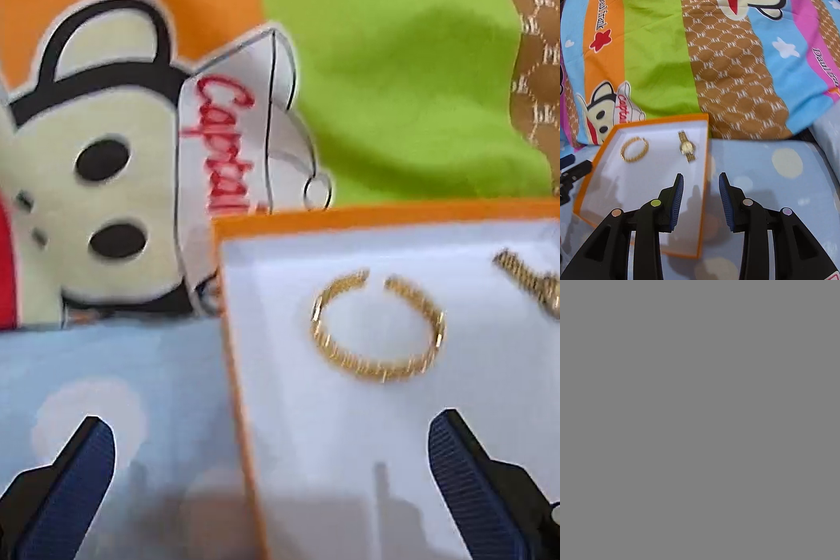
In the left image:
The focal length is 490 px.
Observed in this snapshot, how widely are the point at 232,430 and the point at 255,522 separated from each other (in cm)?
3.8

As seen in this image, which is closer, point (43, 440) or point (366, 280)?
point (43, 440)

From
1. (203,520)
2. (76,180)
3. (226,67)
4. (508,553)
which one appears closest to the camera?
(508,553)

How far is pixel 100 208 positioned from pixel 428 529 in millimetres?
184

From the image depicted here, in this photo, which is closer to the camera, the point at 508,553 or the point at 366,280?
the point at 508,553

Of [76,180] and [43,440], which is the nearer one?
[43,440]

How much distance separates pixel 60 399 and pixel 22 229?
8.3 centimetres

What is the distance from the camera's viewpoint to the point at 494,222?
9.81 inches

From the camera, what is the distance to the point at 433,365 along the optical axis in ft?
0.65

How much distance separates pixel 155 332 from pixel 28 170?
0.09 m

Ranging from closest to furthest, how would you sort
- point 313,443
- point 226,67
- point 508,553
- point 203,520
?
point 508,553
point 203,520
point 313,443
point 226,67

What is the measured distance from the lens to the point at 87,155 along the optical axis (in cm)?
19.9

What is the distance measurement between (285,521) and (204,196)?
15.0cm

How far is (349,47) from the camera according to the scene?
8.80 inches

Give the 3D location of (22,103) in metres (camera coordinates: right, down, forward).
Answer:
(-0.109, -0.075, 0.179)

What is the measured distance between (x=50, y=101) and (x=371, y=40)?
0.15m

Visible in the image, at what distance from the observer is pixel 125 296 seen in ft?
0.72

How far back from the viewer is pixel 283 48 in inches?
8.61

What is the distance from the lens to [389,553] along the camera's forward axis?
0.14 meters

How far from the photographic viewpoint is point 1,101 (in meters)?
0.17

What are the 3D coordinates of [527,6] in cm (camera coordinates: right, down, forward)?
(14.9, -16.4, 23.5)

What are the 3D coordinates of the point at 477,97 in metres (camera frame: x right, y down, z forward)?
(0.114, -0.105, 0.253)

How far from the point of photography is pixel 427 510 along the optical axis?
0.508ft
